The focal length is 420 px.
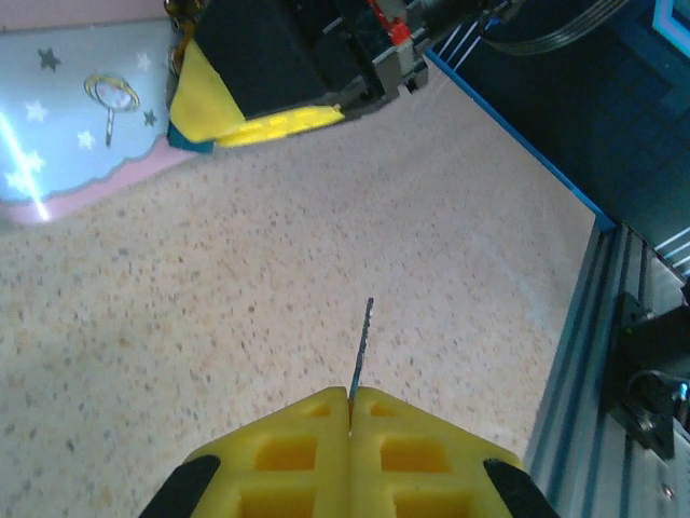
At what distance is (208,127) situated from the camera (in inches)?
6.72

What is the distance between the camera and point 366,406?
3.20 inches

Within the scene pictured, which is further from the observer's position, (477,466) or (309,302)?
(309,302)

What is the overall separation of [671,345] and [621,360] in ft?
0.14

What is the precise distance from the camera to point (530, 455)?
27.8 cm

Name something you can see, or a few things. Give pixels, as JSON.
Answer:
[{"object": "key", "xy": [361, 348]}]

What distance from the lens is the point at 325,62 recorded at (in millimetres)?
150

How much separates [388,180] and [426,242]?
0.234ft

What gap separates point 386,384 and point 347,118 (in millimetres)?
156

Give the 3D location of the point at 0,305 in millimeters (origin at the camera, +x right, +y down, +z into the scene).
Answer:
(-150, 21, 180)

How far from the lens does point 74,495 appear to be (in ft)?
0.51

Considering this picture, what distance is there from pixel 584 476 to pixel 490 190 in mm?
300

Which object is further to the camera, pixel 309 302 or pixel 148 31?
pixel 309 302

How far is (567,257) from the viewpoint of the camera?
48.2 cm

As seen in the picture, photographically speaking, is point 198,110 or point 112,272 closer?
point 198,110

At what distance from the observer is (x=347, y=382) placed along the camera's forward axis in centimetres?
24.3

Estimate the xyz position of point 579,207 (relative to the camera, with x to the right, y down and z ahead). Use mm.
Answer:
(334, -72, 594)

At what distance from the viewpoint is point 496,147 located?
1.882 feet
